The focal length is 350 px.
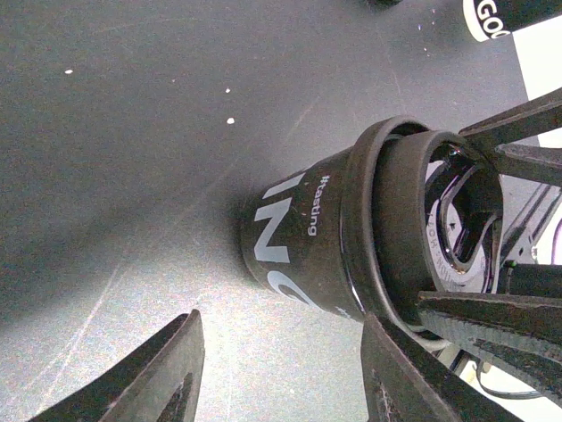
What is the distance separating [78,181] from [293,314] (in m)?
0.14

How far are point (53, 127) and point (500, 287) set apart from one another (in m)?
0.41

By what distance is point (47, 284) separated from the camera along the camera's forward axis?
13.9 centimetres

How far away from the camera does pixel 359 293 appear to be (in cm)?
11.1

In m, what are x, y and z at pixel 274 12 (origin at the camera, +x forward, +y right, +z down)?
(0.224, -0.004, -0.128)

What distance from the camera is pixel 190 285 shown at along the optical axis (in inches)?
6.88

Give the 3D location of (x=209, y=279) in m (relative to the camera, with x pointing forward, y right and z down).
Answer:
(0.181, -0.037, 0.036)

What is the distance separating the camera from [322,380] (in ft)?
0.73

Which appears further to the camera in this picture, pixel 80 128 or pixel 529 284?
pixel 529 284

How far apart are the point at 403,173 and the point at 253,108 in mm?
123

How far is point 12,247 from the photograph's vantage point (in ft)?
0.44

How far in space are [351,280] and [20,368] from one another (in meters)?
0.13

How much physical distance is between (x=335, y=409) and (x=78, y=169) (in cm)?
20.7

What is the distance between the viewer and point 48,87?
145mm

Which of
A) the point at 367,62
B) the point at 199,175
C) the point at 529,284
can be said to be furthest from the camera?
the point at 529,284

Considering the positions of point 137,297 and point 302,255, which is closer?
point 302,255

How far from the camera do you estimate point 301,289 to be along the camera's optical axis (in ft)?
0.47

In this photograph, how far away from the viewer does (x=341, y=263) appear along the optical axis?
0.378 ft

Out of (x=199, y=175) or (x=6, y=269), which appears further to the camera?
(x=199, y=175)

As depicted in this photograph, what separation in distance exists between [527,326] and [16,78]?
190 millimetres

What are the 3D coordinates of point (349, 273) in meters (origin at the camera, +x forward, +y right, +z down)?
(0.112, 0.022, 0.020)

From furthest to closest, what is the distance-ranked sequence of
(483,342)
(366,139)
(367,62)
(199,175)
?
(367,62)
(199,175)
(366,139)
(483,342)

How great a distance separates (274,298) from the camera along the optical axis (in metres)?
0.20
